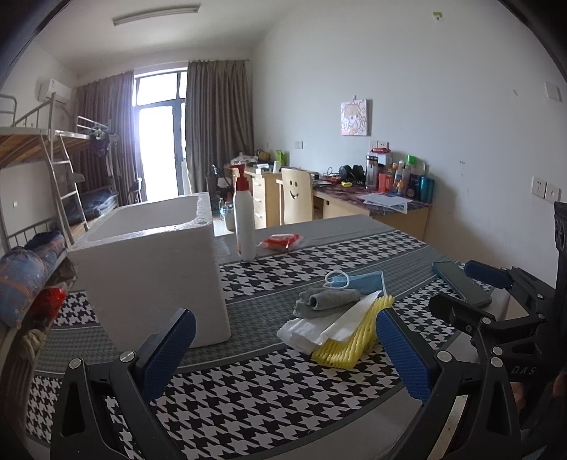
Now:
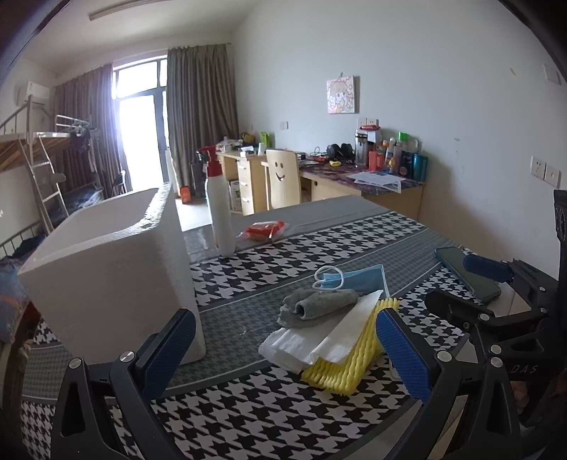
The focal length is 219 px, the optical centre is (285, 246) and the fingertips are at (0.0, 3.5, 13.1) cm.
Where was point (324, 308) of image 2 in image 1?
[333, 302]
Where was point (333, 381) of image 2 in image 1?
[338, 356]
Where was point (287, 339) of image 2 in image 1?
[301, 325]
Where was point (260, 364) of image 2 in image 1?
[278, 346]
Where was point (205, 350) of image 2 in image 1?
[230, 334]
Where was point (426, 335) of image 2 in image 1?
[419, 332]
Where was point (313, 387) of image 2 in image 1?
[321, 366]
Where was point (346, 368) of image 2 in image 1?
[349, 345]
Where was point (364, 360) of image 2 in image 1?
[363, 340]
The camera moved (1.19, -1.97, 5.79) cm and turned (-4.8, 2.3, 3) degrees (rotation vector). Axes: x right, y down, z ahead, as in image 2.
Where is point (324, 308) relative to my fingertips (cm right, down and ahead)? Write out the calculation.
In image 1: (333, 302)
Lens distortion: small
Without the rotation = (333, 302) rotated by (4.8, -2.3, -3) degrees = (325, 280)
Shift in y = 280 - 308 = -28 px
Pixels from centre = 280 - 246 = 34 px
Depth = (focal length × move down - pixels from centre × move ahead) / shift = (219 × (-1.97) - 34 × 5.79) / (-28) = (-431.43 - 196.86) / (-28) = -628.29 / (-28) = 22.4 cm
Right of the camera ≈ 4.2 cm
Down from the camera ≈ 6.6 cm
From the fingertips = (right, down, depth) - fingertips = (4.2, 6.6, 22.4) - (0.0, 3.5, 13.1) = (4.2, 3.1, 9.3) cm
Would closing now pinch that exact spot? no
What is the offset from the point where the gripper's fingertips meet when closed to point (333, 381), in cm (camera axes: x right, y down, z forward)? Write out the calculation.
In image 1: (338, 356)
Lens distortion: too large to triangulate
Depth ≈ 15.8 cm
Right of the camera ≈ 4.2 cm
Down from the camera ≈ 11.6 cm
From the fingertips = (right, down, depth) - fingertips = (4.2, 11.6, 15.8) - (0.0, 3.5, 13.1) = (4.2, 8.1, 2.7) cm
Would closing now pinch that exact spot? no
